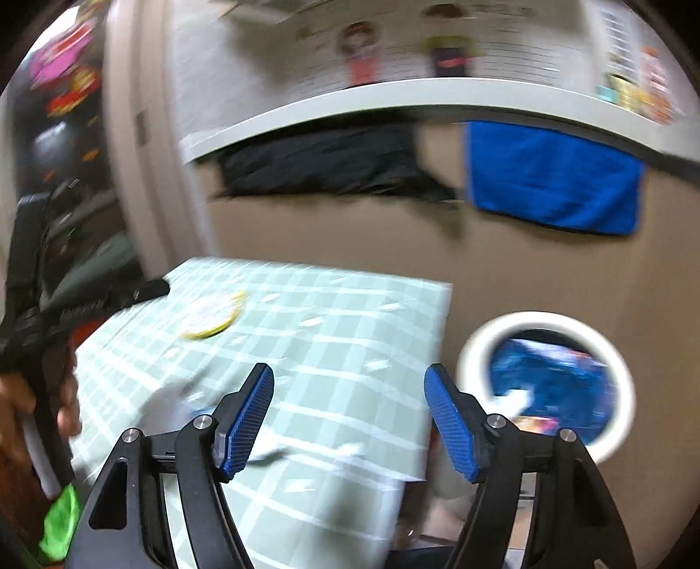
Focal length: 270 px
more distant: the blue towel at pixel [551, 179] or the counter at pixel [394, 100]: the counter
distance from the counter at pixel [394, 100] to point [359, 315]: 39.2 cm
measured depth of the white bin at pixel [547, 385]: 29.4 cm
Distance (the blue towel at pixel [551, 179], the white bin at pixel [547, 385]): 33.1 cm
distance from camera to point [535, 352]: 30.2 cm
